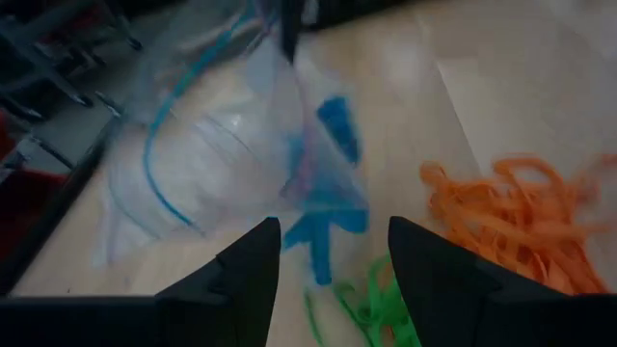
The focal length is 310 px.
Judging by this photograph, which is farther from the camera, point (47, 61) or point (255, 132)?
point (47, 61)

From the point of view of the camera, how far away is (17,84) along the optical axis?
2.93 m

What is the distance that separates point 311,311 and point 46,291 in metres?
0.29

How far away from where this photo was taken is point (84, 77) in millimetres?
3448

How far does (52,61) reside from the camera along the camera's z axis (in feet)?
9.62

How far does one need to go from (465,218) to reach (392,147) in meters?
0.11

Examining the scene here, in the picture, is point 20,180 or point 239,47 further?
point 20,180

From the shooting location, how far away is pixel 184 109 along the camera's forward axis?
1.602 ft

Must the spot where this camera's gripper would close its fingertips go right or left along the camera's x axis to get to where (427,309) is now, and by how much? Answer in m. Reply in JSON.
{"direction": "right", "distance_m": 0.020}

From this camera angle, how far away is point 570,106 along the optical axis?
24.8 cm

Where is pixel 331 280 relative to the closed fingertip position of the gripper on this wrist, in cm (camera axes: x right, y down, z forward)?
(0.4, 5.3, 10.8)

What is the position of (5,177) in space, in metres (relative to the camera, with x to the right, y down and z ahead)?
(-0.937, 0.005, 0.949)

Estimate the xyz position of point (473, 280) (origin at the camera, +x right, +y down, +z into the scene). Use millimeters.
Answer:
(34, 22, 64)

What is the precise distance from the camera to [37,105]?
122.55 inches

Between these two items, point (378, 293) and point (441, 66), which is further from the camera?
point (441, 66)

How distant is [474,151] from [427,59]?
0.16 metres

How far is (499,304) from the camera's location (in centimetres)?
5.5

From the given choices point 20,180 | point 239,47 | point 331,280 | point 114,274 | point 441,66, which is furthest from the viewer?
point 20,180

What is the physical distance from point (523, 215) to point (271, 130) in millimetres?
264

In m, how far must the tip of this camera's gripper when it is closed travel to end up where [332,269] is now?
0.12

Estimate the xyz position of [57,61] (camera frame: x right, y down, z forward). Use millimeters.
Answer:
(-2523, -1146, 3074)

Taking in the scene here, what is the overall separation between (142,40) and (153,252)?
404.1 centimetres

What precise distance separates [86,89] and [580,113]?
3.96 metres

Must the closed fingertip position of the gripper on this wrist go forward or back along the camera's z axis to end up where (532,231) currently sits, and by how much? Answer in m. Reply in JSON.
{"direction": "forward", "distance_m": 0.058}

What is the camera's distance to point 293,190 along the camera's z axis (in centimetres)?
29.0

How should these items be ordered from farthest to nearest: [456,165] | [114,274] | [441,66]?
[441,66], [114,274], [456,165]

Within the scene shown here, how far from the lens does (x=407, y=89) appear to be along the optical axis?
333 mm
